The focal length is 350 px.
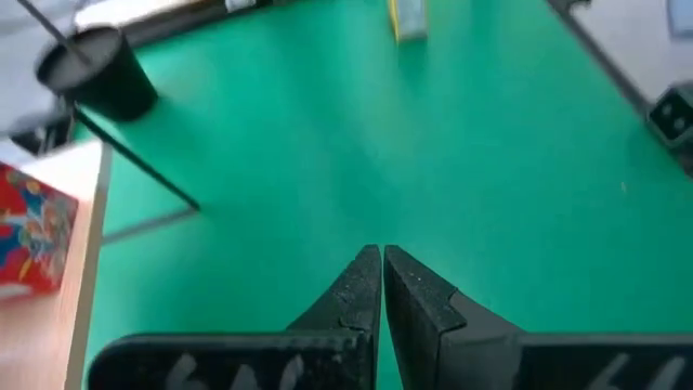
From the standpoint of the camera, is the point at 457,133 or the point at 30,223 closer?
the point at 30,223

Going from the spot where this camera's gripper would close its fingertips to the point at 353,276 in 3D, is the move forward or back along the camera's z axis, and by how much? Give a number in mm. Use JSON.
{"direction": "back", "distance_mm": 28}

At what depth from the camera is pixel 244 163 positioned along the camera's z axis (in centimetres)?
44.4

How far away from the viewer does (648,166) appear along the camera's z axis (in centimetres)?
34.0

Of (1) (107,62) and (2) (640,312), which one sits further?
(1) (107,62)

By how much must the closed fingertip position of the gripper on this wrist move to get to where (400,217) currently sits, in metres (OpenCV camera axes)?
(0.043, 0.001, 0.259)

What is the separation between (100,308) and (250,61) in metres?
0.386

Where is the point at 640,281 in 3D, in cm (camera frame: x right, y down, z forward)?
(24.9, 7.1, 29.7)

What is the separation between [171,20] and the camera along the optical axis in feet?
1.994

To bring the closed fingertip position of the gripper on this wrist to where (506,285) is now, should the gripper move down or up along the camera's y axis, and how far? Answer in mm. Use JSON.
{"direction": "down", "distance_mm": 60}

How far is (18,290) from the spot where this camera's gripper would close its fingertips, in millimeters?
244

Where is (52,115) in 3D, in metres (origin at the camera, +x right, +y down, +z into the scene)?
(-0.443, -0.124, 0.518)

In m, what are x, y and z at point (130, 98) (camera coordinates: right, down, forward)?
(-0.306, -0.140, 0.485)

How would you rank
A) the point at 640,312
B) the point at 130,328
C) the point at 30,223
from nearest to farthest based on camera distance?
the point at 30,223, the point at 640,312, the point at 130,328

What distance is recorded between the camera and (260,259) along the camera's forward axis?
377 millimetres

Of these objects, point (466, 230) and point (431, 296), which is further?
point (466, 230)

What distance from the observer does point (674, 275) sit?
0.964 ft

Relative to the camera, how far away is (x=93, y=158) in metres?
0.284

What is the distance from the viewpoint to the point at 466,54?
45.9 cm

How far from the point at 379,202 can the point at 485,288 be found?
136 mm

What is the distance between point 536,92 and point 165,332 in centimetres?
50.0

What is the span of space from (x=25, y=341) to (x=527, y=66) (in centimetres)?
53.9

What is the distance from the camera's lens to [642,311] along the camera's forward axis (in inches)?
11.30

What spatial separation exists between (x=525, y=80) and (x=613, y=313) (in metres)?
0.273

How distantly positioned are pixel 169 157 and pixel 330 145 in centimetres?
22.6

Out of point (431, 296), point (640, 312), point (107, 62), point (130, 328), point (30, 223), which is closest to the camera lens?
point (431, 296)

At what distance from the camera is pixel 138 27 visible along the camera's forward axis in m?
0.617
